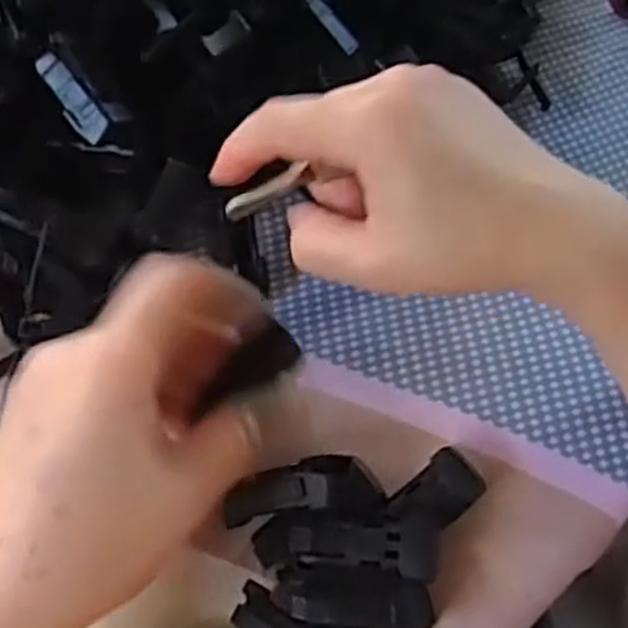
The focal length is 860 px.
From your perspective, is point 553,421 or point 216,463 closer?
point 216,463

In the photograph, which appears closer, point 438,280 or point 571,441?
point 438,280

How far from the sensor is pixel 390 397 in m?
0.34

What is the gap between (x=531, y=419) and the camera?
33.3 cm

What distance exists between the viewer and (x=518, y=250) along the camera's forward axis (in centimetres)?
27.1

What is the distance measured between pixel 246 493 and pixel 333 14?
19.5 centimetres

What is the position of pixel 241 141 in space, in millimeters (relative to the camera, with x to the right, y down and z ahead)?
(-25, -60, 298)

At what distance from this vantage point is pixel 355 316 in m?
0.36

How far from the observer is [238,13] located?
1.136ft

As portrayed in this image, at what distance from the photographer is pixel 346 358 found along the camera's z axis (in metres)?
0.35

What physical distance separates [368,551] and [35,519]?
0.347 feet

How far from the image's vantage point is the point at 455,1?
39.6cm

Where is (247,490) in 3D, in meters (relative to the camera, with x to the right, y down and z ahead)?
(-0.022, 0.060, 0.313)

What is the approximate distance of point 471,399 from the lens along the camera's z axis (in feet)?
1.10

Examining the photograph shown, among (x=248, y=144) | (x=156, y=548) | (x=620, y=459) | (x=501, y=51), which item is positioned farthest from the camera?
(x=501, y=51)

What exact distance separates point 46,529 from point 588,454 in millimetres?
194

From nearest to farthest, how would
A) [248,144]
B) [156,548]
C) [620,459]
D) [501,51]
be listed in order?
[156,548] → [248,144] → [620,459] → [501,51]

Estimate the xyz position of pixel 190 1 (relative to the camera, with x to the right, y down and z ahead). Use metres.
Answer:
(-0.050, -0.127, 0.344)

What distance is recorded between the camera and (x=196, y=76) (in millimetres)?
354

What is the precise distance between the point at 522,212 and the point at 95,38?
0.18m

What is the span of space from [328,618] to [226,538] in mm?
49

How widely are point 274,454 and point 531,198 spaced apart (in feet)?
0.48

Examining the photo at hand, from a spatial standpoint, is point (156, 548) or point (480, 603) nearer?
point (156, 548)
